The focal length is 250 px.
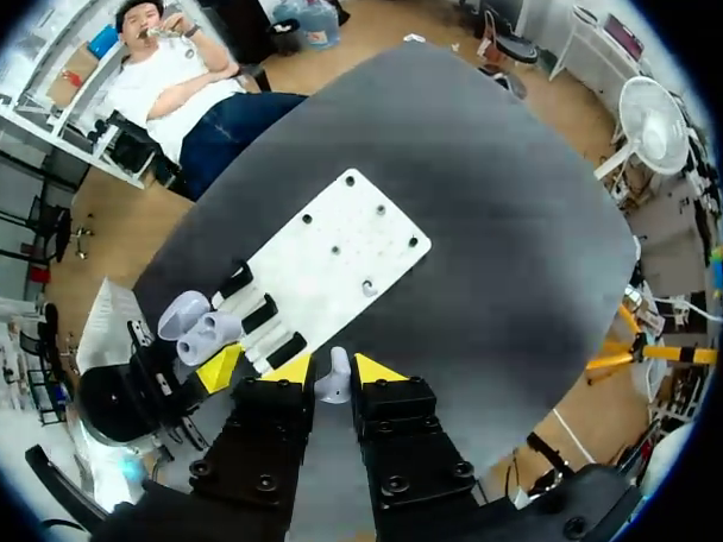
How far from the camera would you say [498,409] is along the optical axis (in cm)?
28.4

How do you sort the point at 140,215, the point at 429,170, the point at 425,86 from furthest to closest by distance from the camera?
the point at 140,215, the point at 425,86, the point at 429,170

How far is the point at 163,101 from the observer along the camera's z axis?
49.7cm

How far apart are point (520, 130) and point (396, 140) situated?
0.780ft

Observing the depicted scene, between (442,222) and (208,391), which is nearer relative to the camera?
(208,391)

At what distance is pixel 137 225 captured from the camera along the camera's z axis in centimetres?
132.7

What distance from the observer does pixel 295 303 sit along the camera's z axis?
325 millimetres

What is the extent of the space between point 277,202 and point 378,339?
24.5 centimetres

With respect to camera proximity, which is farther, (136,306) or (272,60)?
(272,60)

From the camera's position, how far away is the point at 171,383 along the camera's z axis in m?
0.163

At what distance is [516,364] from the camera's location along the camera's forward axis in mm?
290

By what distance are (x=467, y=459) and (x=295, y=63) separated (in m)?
2.183

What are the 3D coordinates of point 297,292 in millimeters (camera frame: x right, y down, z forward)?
(-84, 29, 327)

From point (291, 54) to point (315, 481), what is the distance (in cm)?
233.3

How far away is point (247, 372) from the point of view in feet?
1.070

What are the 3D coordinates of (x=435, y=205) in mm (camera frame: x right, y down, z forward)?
(103, -90, 329)

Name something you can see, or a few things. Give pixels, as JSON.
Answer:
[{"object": "earbud", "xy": [333, 378]}]

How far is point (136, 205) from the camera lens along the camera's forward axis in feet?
4.451
